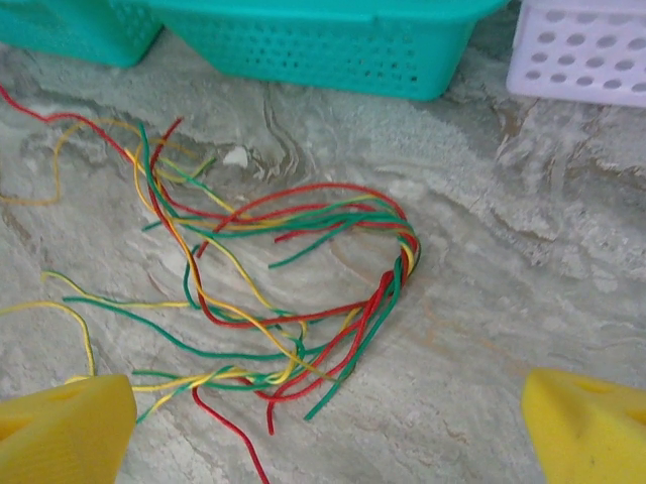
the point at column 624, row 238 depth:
22.5 centimetres
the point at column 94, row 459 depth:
8.0 centimetres
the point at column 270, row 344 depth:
24.6 centimetres
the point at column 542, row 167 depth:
25.1 centimetres
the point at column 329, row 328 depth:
24.1 centimetres
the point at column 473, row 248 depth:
24.1 centimetres
